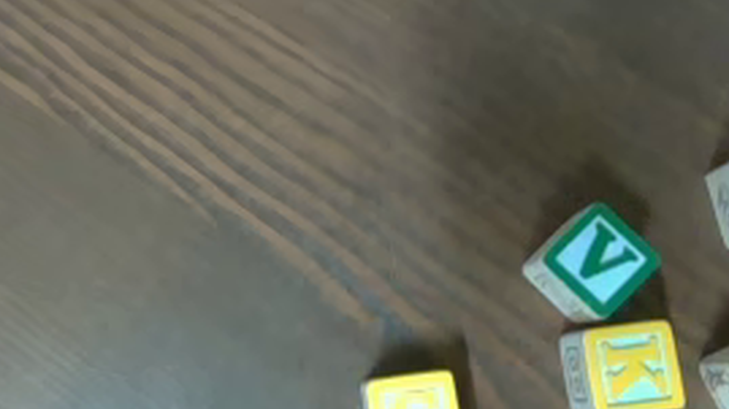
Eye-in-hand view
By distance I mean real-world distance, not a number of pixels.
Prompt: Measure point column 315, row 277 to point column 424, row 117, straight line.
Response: 7.7 cm.

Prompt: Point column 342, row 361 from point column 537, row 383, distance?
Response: 7.3 cm.

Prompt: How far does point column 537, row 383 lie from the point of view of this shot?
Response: 34.1 cm.

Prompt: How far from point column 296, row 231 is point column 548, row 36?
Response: 12.7 cm.

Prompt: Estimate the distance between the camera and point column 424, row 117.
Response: 35.8 cm.

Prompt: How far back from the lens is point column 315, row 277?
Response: 34.2 cm.

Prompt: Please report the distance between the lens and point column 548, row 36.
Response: 36.8 cm.

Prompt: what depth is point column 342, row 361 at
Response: 33.7 cm.

